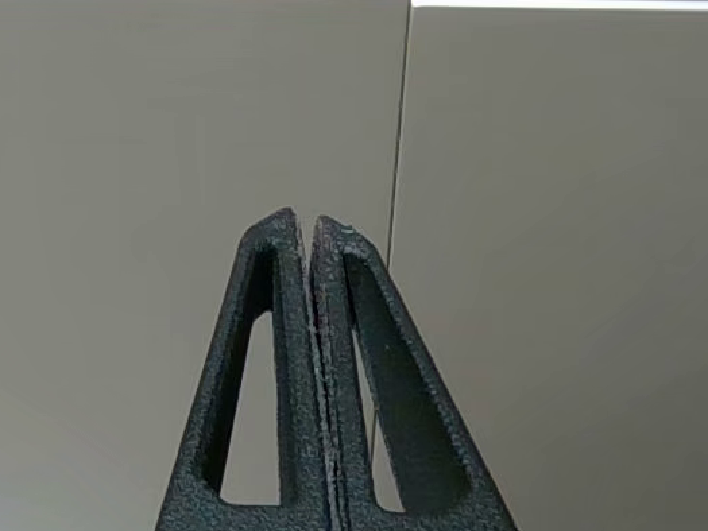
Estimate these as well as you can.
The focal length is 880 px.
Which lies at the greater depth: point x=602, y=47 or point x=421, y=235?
point x=421, y=235

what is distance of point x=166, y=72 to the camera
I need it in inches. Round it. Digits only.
11

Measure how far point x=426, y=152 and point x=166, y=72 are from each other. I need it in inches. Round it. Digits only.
4

